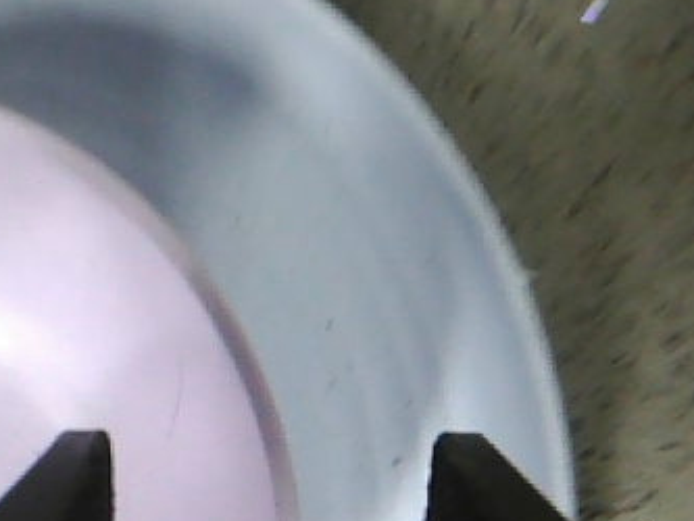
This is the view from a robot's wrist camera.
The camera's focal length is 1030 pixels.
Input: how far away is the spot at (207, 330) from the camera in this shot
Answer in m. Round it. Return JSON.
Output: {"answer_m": 0.17}
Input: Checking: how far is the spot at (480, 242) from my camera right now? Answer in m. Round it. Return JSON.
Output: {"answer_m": 0.17}
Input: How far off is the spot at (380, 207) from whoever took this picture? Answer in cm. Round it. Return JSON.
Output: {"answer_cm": 17}
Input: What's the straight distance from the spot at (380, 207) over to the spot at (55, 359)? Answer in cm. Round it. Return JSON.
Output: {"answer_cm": 7}
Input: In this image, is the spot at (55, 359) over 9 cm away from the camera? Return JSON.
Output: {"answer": true}
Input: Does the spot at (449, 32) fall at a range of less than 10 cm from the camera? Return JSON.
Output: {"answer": false}
